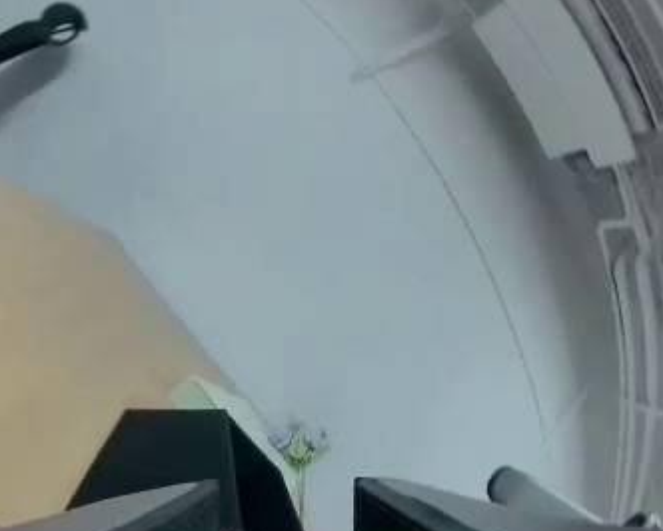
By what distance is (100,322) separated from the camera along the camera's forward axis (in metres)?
0.371

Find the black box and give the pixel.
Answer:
[180, 470]

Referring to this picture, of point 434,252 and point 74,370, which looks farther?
point 434,252

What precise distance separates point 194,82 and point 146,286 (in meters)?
0.847

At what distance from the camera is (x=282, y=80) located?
1238 mm

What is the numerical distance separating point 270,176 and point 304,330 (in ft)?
2.055

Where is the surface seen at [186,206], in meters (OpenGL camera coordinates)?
(-0.525, 0.236, -1.050)

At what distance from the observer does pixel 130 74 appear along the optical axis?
100.1cm

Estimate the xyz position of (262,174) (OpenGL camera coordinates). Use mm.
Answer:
(-261, 362, -1170)

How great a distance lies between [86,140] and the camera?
0.924 meters

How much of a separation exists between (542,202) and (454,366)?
125.7cm

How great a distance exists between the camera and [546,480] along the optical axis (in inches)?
74.36

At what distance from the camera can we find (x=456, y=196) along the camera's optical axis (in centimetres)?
154.5

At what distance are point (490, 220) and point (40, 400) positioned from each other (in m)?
1.883

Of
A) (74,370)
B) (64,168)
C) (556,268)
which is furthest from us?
(556,268)

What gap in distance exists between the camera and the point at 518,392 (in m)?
1.692

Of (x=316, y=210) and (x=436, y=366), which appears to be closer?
(x=316, y=210)

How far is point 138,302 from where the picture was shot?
652 millimetres
